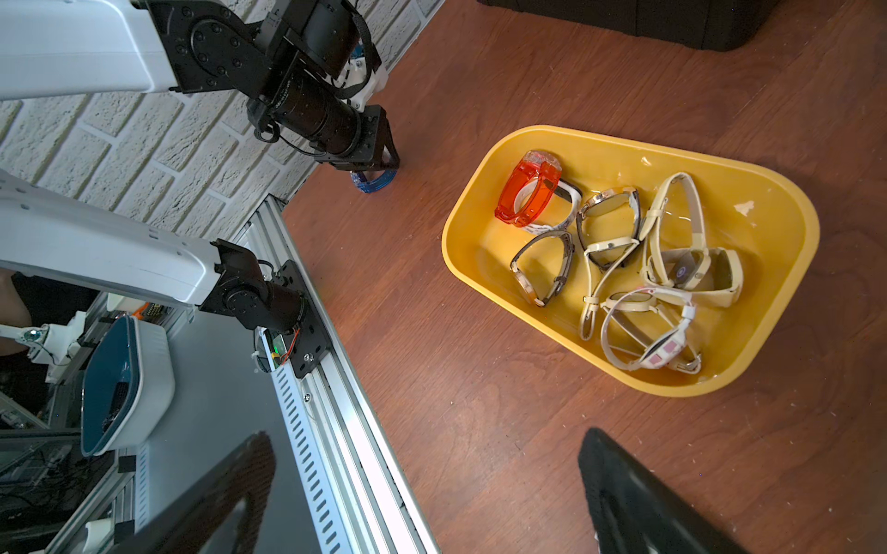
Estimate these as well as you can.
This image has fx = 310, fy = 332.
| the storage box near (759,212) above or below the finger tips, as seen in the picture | above |
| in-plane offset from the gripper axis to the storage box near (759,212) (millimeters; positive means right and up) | [232, 25] |
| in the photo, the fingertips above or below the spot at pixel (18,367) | below |
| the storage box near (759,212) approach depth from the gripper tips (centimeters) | 15.5 |
